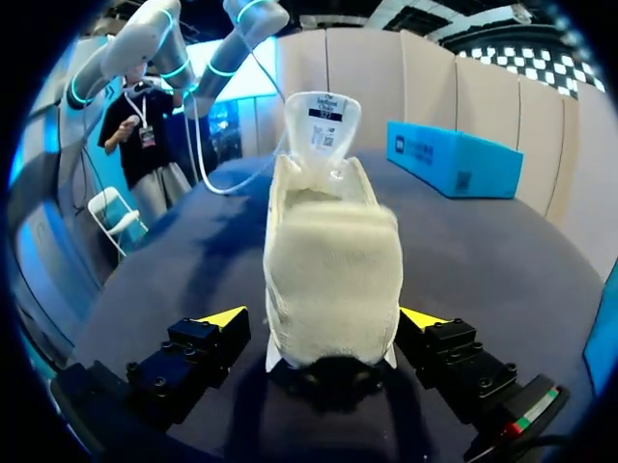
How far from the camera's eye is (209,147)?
5.597ft

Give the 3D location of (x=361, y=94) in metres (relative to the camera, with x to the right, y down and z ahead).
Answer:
(0.341, -1.266, 1.445)

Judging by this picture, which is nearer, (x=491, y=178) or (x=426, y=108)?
(x=491, y=178)

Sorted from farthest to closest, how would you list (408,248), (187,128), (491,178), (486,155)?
(187,128), (491,178), (486,155), (408,248)

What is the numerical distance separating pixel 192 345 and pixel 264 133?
2.030 m

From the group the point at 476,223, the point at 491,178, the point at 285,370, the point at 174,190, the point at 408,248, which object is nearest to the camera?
the point at 285,370

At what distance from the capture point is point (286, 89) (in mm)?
1498

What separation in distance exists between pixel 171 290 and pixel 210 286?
5.7 centimetres

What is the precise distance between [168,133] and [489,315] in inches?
59.46

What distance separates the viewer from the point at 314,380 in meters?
0.117

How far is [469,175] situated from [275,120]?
179.3 centimetres

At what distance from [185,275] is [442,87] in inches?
93.37

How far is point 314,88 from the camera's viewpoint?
4.839ft

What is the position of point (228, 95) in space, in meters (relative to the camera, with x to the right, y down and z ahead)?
(-0.813, -1.219, 1.295)

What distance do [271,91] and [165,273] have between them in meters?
1.846

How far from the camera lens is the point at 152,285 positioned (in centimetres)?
18.8

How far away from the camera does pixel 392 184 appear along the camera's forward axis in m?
0.433

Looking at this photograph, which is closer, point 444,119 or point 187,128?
point 187,128

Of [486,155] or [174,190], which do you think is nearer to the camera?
[486,155]

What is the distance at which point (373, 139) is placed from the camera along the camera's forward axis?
1.658 metres

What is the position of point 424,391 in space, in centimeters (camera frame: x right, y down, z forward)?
(7.2, 10.9, 10.0)

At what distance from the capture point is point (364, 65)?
127.9cm

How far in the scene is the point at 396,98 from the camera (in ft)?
4.600
